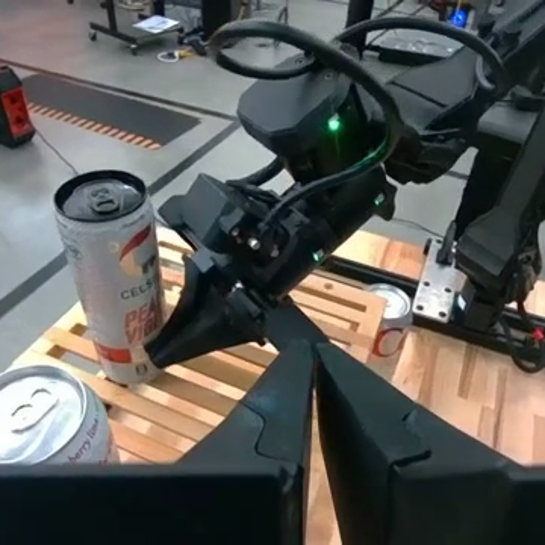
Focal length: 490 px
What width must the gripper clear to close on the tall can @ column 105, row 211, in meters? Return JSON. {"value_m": 0.054}
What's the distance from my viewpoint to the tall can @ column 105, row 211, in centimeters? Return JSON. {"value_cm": 29.2}
